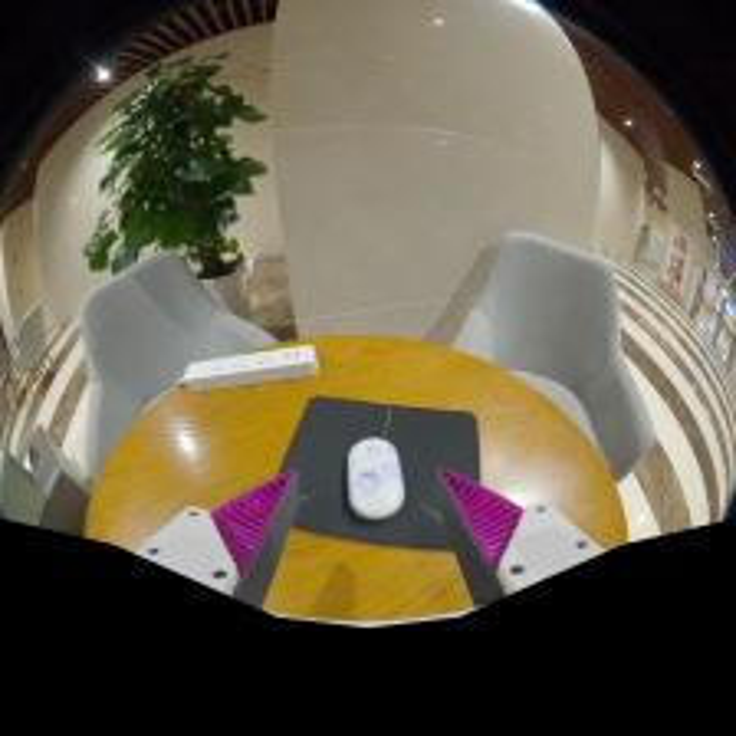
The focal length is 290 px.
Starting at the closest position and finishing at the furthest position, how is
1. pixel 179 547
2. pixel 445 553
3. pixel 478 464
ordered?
pixel 179 547 < pixel 445 553 < pixel 478 464

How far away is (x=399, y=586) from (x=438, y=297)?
0.948m

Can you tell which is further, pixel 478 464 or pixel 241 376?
pixel 241 376

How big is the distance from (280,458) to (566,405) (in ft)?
2.992

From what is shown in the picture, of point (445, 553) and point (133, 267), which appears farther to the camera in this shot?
point (133, 267)

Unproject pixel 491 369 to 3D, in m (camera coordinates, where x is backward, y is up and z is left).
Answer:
(-0.462, -0.005, -0.210)

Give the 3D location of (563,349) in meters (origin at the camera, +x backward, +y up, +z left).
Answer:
(-0.857, 0.061, -0.698)

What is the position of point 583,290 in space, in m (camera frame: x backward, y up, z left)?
(-0.758, 0.263, -0.741)

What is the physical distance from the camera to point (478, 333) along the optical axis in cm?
80.1

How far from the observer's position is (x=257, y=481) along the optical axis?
31.7 cm

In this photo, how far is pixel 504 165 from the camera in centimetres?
71.7

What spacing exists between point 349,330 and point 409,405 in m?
0.636

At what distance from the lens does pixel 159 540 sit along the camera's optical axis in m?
0.066

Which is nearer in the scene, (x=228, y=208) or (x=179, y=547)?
(x=179, y=547)

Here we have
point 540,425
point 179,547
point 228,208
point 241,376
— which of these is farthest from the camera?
point 228,208

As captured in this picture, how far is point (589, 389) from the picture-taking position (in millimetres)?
797

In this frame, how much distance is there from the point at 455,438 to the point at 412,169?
74.7 centimetres

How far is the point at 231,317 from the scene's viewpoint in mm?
854

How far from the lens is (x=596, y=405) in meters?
0.737

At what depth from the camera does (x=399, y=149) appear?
0.640 metres

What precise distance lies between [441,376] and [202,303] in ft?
2.825

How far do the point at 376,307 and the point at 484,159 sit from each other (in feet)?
2.145

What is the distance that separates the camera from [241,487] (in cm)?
30.9
